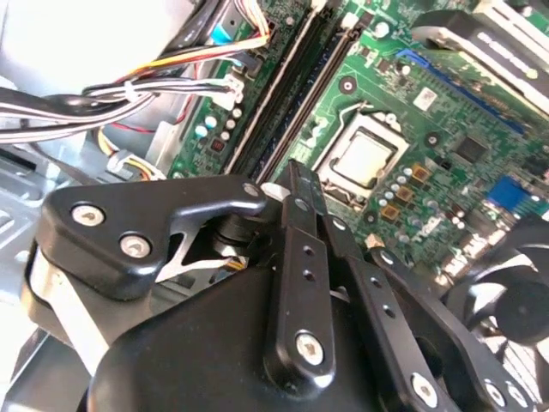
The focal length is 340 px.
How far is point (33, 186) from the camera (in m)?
0.249
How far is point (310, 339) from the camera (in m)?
0.067
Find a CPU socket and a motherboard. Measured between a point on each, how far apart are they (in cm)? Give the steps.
CPU socket: at (358, 158), depth ≈ 24.7 cm
Motherboard: at (413, 102), depth ≈ 23.5 cm
Offset in the image plane ≈ 5.1 cm
Depth offset = 24.7 − 23.5 = 1.2 cm
Distance = √(offset in the image plane² + depth offset²) = √(5.1² + 1.2²) = 5.2 cm
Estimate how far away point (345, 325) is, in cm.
8.4
